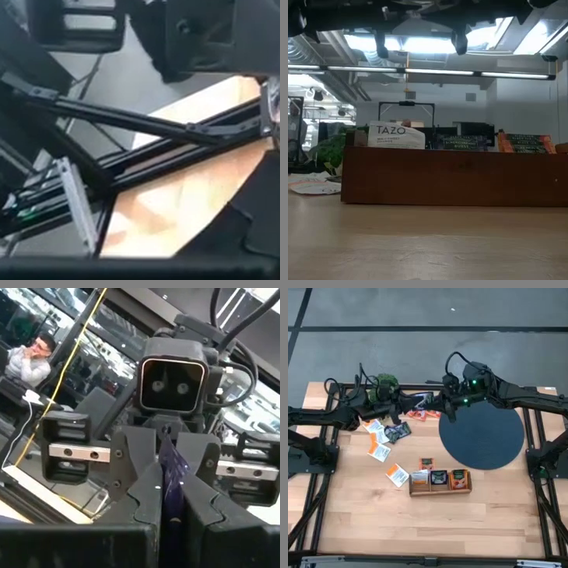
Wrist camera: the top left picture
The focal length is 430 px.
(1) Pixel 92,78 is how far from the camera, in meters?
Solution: Approx. 3.885 m
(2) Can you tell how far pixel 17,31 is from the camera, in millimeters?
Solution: Approx. 3644 mm
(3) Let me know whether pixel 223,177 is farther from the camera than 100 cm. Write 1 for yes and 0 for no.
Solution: 0
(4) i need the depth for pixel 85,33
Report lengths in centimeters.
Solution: Approx. 17.8 cm
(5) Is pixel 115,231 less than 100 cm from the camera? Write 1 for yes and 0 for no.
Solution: 1
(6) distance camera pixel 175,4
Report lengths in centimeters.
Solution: Approx. 14.3 cm
